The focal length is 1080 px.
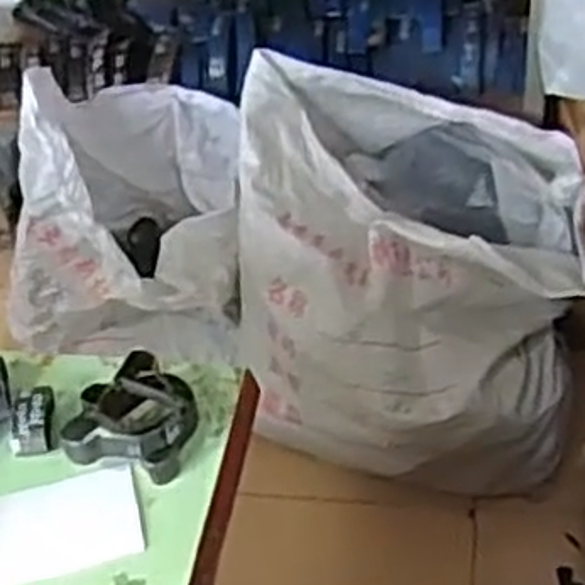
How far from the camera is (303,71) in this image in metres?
1.71

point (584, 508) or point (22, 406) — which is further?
point (584, 508)

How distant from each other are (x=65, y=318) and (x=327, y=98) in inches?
22.47

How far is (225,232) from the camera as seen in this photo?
6.046 feet

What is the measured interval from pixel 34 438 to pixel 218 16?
1.12m

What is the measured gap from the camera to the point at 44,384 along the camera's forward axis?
106.7cm

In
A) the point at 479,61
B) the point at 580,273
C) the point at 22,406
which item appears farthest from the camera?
the point at 479,61

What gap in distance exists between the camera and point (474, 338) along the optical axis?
1675 millimetres

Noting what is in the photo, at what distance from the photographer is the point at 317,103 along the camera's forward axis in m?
1.75

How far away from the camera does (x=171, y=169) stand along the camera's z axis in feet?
6.29

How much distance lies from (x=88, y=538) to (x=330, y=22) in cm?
124.7

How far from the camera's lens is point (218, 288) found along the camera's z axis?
70.57 inches

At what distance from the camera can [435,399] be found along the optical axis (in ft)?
5.38

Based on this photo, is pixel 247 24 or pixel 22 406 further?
pixel 247 24

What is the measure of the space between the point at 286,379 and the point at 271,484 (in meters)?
0.22

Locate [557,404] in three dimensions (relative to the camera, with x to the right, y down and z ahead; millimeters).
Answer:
(425, 181, 1733)

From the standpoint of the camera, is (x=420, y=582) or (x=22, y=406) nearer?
(x=22, y=406)

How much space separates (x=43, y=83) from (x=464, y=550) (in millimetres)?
995

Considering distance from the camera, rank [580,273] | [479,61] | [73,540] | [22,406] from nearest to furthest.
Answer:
[73,540] < [22,406] < [580,273] < [479,61]

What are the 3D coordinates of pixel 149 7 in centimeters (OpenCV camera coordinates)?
(-27.7, -55.0, 211.1)

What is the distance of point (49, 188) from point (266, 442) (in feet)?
1.80

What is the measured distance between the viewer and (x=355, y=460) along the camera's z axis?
68.96 inches

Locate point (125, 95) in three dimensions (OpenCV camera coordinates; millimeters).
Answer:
(-281, -332, 1834)
